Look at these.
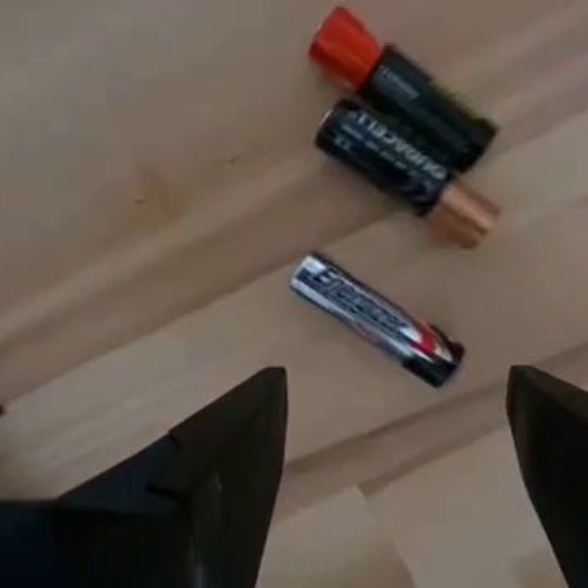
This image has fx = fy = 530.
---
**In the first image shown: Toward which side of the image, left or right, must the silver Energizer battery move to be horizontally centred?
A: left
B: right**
A

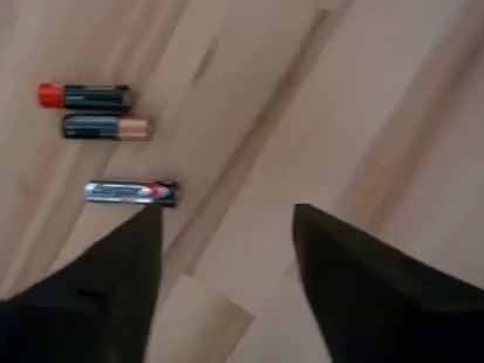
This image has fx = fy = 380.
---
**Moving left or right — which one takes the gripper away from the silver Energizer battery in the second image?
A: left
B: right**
B

